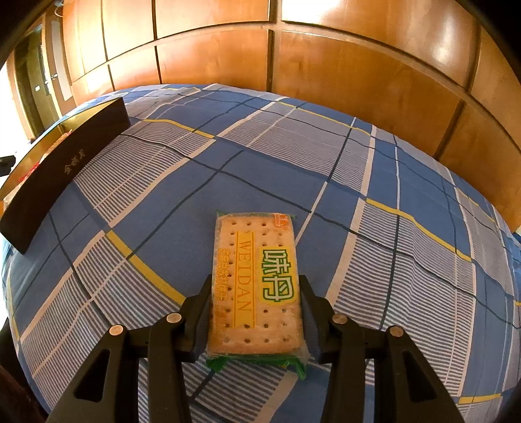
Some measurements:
### Hey, how wide's the cracker packet at (256, 316) (centimetres)?
4.5

### So which is further, the cracker packet at (256, 316) or the blue plaid bedspread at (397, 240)?
blue plaid bedspread

